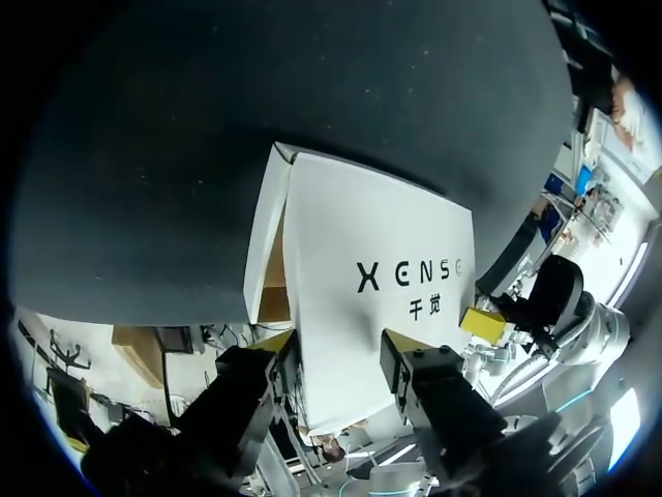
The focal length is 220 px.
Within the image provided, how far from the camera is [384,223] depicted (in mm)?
137

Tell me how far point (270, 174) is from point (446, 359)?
0.441 feet

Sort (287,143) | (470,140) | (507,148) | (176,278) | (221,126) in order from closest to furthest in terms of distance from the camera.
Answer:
(221,126), (287,143), (176,278), (470,140), (507,148)

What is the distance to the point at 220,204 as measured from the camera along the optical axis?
13.3 cm

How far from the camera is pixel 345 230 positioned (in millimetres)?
121

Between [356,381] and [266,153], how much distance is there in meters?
0.160

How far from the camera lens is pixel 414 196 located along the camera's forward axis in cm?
15.4

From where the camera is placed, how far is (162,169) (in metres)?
0.095

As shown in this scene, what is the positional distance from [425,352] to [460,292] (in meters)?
0.162

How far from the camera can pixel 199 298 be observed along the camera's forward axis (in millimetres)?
177

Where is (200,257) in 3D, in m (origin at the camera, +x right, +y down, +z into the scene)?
(-0.114, 0.001, 0.151)

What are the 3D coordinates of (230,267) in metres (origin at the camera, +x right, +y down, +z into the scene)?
(-0.096, 0.010, 0.172)

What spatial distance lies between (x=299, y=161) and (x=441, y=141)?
15.1 cm

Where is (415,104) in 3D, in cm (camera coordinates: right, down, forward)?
(6.0, -12.3, 13.7)

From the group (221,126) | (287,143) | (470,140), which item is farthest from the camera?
(470,140)

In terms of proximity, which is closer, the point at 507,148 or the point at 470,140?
the point at 470,140

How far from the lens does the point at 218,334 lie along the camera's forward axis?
94.1 cm

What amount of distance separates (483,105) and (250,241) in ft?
0.901

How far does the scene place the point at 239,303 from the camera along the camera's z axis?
0.206 metres

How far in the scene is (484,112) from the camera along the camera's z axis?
16.4 centimetres

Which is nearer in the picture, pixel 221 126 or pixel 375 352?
pixel 221 126

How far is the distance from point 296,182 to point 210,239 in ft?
0.301

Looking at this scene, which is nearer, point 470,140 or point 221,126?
point 221,126
